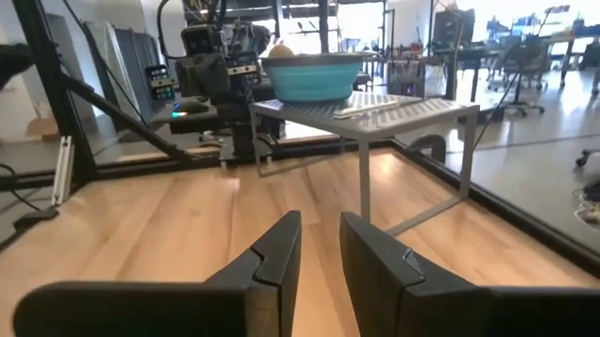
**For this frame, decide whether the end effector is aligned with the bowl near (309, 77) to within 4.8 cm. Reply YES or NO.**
YES

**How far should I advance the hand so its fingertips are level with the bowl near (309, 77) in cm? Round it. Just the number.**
40

